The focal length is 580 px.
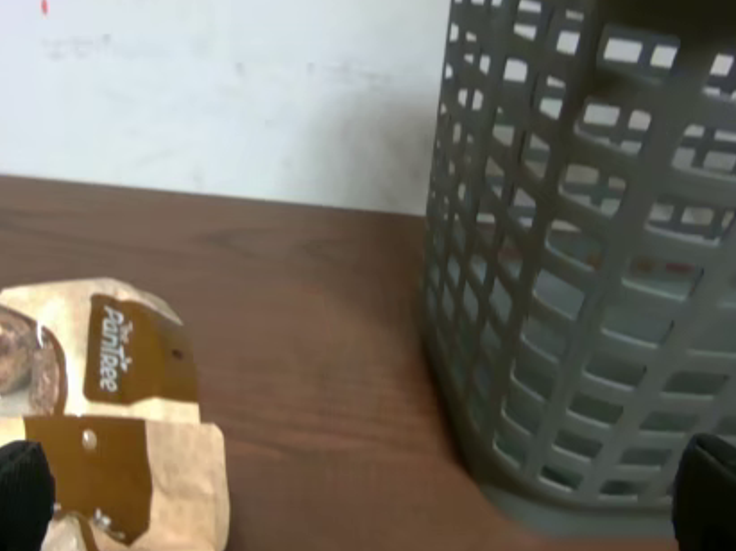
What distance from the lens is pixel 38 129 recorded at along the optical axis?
1.856ft

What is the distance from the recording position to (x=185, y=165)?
23.79 inches

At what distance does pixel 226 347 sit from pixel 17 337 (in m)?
0.135

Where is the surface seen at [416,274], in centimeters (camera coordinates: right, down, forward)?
(4.3, -0.1, 54.3)

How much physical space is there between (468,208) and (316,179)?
13.53 inches

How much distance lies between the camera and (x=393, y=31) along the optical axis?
0.564 metres

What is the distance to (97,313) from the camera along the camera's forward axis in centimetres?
32.7

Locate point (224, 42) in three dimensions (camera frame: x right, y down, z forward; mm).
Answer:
(-139, -226, 550)

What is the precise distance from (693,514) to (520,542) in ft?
0.796

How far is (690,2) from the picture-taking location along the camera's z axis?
0.537ft

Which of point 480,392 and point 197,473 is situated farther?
point 480,392

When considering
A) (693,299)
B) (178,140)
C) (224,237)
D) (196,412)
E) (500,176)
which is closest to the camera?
(693,299)

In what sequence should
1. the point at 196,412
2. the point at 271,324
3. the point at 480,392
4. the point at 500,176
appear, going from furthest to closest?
the point at 271,324 → the point at 196,412 → the point at 480,392 → the point at 500,176

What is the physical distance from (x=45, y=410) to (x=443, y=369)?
23.5 centimetres

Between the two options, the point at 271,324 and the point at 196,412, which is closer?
the point at 196,412

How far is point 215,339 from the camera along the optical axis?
40.5 centimetres

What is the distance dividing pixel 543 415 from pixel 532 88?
5.46 inches

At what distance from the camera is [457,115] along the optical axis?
1.085ft

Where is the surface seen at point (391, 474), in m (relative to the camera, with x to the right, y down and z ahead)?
(0.012, 0.112, 0.330)

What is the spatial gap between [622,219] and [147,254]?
39.5cm

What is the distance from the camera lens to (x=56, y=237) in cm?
48.6

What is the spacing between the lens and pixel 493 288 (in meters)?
0.280

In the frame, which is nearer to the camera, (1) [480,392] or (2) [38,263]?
(1) [480,392]
